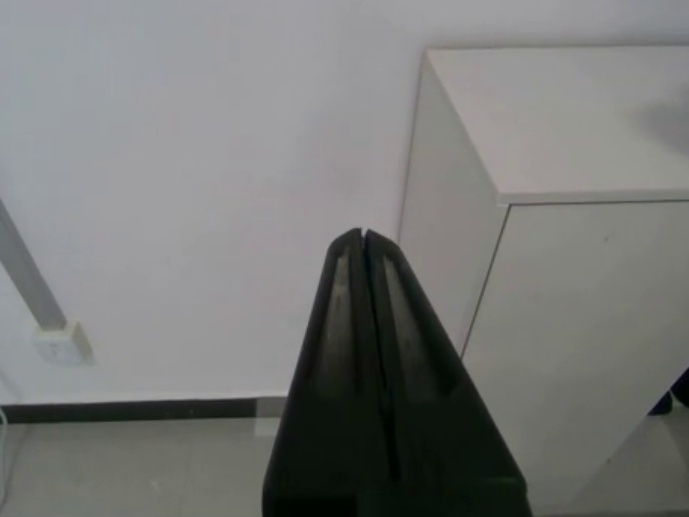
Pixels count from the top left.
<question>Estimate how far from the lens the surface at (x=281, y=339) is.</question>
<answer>749 millimeters</answer>
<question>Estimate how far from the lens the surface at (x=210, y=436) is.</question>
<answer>842 millimeters</answer>
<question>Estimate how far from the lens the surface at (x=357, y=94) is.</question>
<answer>518 millimeters</answer>
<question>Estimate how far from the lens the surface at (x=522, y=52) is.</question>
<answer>484 millimeters</answer>
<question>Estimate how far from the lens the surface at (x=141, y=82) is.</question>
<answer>488 millimeters</answer>
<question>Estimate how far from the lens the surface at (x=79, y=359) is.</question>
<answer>713 millimeters</answer>
